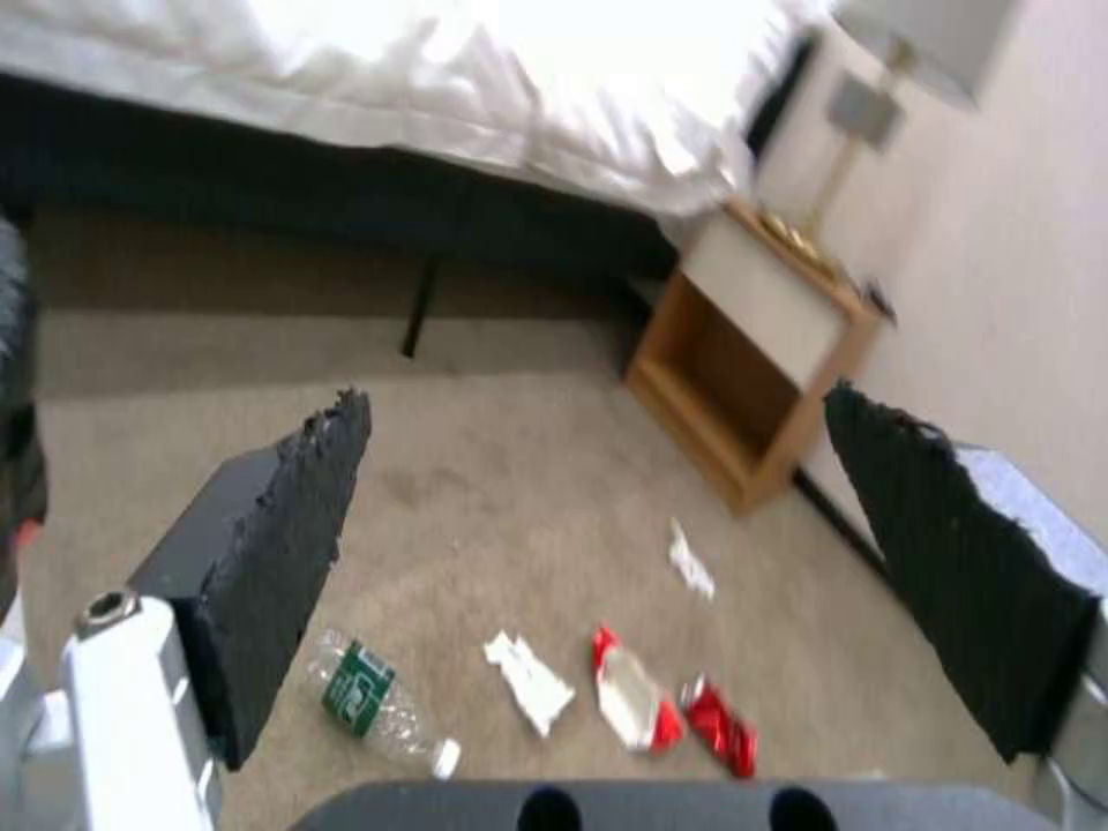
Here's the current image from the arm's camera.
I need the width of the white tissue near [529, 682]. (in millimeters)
Around 58 millimeters
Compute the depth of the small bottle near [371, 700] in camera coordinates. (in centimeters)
Around 56.2 centimeters
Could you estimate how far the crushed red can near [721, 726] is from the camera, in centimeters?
Around 80.0 centimeters
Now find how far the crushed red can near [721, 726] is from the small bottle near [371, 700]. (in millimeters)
Around 501 millimeters
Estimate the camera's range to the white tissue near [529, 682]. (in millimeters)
Around 720 millimeters
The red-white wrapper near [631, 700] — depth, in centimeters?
Around 75.6 centimeters
